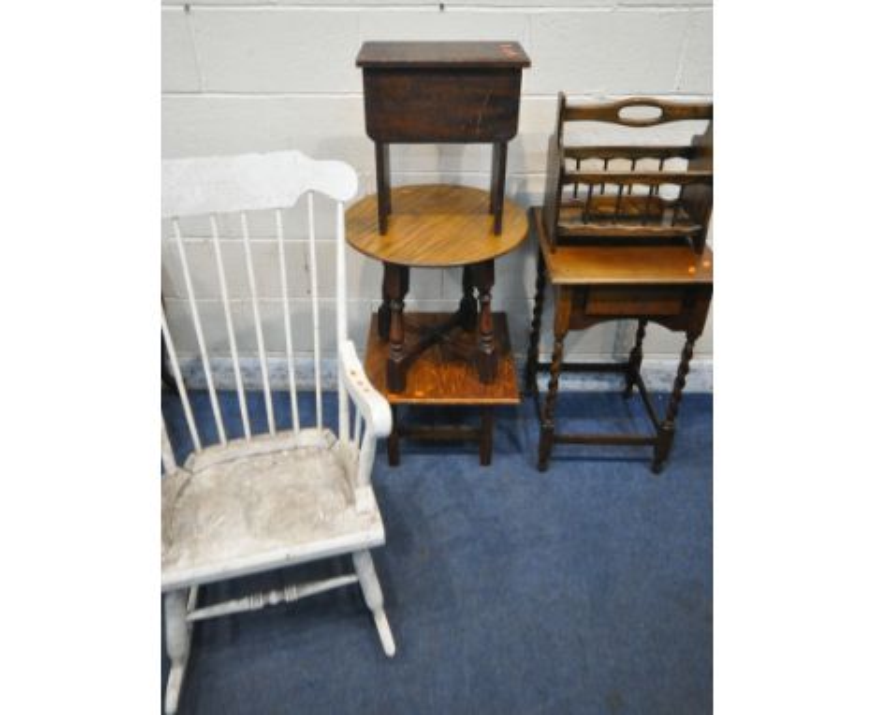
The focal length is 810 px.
Input: Estimate how far from the lens the turned wooden column @ (x=554, y=375) is. [cm] A rough figure will do. Answer in a sentence.
Output: By my estimate, the turned wooden column @ (x=554, y=375) is 241 centimeters from the camera.
Input: Need depth of the chair seat from the camera. [cm] A rough figure will do. Answer in a sentence.
Output: The camera is separated from the chair seat by 193 centimeters.
Input: How far is the round table top @ (x=435, y=227) to the chair seat @ (x=262, y=508) in cm? A rough figure will do. Answer in a sentence.
Output: Measured in 3D, the distance from the round table top @ (x=435, y=227) to the chair seat @ (x=262, y=508) is 88 centimeters.
Input: Which of these two is further from the camera: the spot at (x=470, y=92), the spot at (x=691, y=81)? Answer in a sentence.
Output: Seen from the camera, of the spot at (x=470, y=92) and the spot at (x=691, y=81) the further one is the spot at (x=691, y=81).
Input: How far off is the spot at (x=532, y=131) from whoever took this picture in cm? A rough figure will do. Answer in a sentence.
Output: The range from the camera to the spot at (x=532, y=131) is 245 centimeters.
Input: How far back from the lens is the round table top @ (x=435, y=227) in cm? A rough figure will do. Answer in a sentence.
Output: From the lens, the round table top @ (x=435, y=227) is about 222 centimeters away.
Input: How far is it from the turned wooden column @ (x=554, y=375) over to the chair spindle @ (x=315, y=306) in cm? A rough figure will do. Answer in a sentence.
Output: In the real scene, the turned wooden column @ (x=554, y=375) and the chair spindle @ (x=315, y=306) are separated by 79 centimeters, point to point.
Input: Tell me the distance from the viewpoint to the chair spindle @ (x=315, y=306). [cm] A rough figure will do. Answer in a sentence.
Output: The camera is separated from the chair spindle @ (x=315, y=306) by 203 centimeters.
